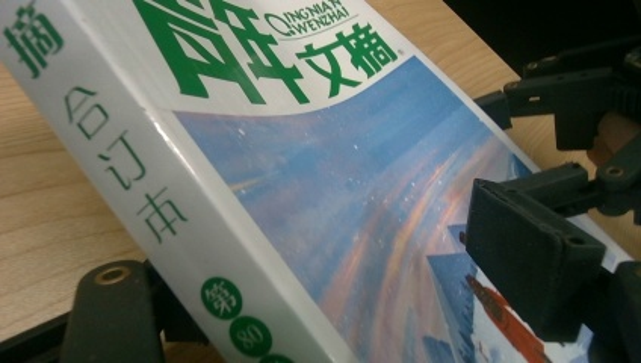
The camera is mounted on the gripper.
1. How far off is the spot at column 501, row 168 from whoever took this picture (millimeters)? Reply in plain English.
The spot at column 501, row 168 appears at a camera distance of 170 millimeters.
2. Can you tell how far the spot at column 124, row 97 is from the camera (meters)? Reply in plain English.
The depth of the spot at column 124, row 97 is 0.067 meters.
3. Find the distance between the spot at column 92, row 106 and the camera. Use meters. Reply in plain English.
Seen from the camera, the spot at column 92, row 106 lies at a depth of 0.067 meters.
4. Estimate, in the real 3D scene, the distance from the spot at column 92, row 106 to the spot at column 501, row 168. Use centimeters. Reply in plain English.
A string stretched from the spot at column 92, row 106 to the spot at column 501, row 168 would measure 17.5 centimeters.
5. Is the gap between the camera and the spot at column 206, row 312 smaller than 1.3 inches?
No
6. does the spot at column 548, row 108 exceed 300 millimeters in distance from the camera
No
